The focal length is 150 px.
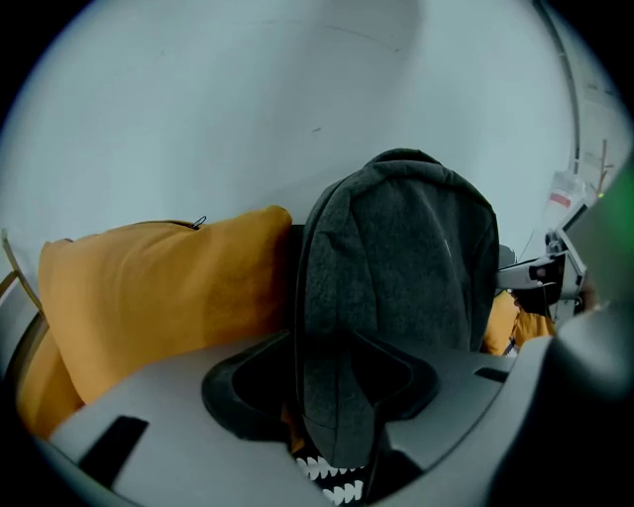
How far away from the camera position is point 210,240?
0.101 metres

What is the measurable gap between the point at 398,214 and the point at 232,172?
0.629ft

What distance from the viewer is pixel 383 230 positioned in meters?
0.112

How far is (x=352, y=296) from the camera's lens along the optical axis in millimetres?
103

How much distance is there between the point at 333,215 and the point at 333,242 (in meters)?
0.020

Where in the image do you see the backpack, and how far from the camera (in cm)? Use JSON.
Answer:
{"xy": [396, 249], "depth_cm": 11.1}

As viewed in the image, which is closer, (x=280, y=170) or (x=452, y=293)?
(x=452, y=293)

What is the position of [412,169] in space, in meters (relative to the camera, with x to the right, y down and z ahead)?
(0.084, -0.076, 0.110)

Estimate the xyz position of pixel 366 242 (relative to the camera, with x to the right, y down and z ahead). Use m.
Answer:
(0.036, -0.009, 0.109)

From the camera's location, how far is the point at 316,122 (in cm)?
14.5

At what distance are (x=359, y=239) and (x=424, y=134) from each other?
226 millimetres

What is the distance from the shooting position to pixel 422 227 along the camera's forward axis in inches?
4.40

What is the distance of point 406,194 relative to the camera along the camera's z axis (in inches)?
4.41

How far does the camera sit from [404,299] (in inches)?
4.23

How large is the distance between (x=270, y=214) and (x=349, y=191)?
67 mm

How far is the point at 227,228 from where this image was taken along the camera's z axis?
11.0cm

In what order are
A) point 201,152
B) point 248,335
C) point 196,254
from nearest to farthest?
point 196,254
point 248,335
point 201,152

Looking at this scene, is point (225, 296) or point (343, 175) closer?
point (225, 296)
